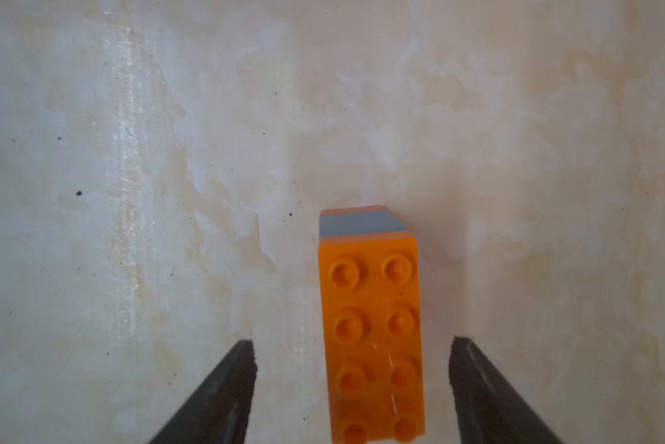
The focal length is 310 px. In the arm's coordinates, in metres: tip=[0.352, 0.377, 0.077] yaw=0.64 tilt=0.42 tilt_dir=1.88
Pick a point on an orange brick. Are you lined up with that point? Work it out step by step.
Orange brick: at (367, 256)
Where the gripper would land: (350, 352)
Offset right in the picture ≈ 0.005 m
Offset up in the picture ≈ 0.029 m
Picture right, in the arm's axes = (cos(yaw), sin(yaw)) = (cos(0.64), sin(0.64)) = (0.802, 0.597)
Picture up, in the arm's axes = (-sin(yaw), cos(yaw)) = (-0.597, 0.802)
Move = offset right × picture right + offset up × picture up = 0.005 × (0.802, 0.597) + 0.029 × (-0.597, 0.802) = (-0.013, 0.026) m
Goal = tip + move = (0.352, 0.377) + (-0.013, 0.026) = (0.339, 0.403) m
Distance to move = √((-0.013)² + 0.026²) = 0.029 m
Lined up (within 0.02 m)? 0.029 ≥ 0.02, so no
